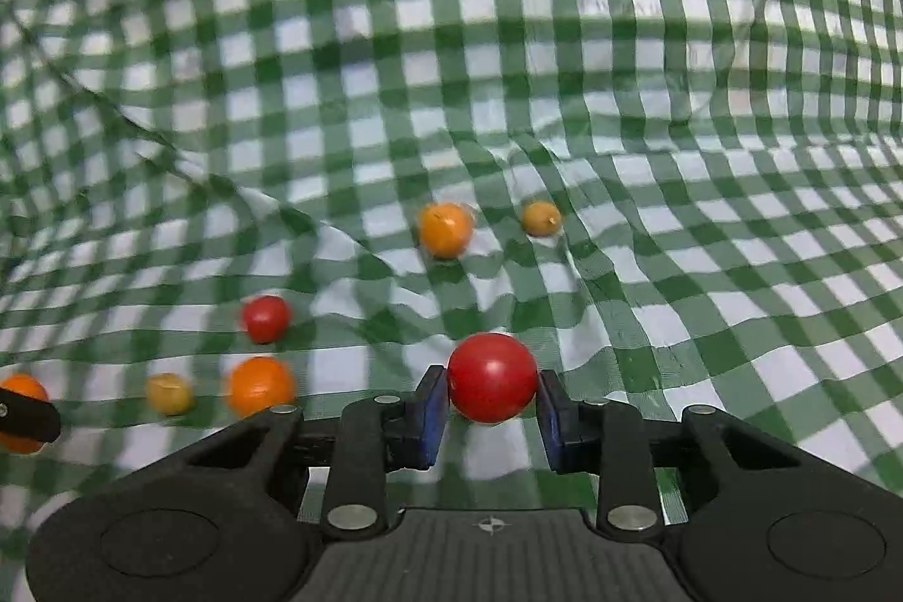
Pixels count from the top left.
Please compare the red tomato at (491, 374) and the small yellow fruit at (541, 219) and say which is nearer to the camera. Return JSON.
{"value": "red tomato"}
For the red tomato at (491, 374), is its width over 1 centimetre? Return JSON.
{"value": true}
So how far is the small yellow fruit at (541, 219) from the red tomato at (491, 374), in cm? Return JSON.
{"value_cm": 22.8}
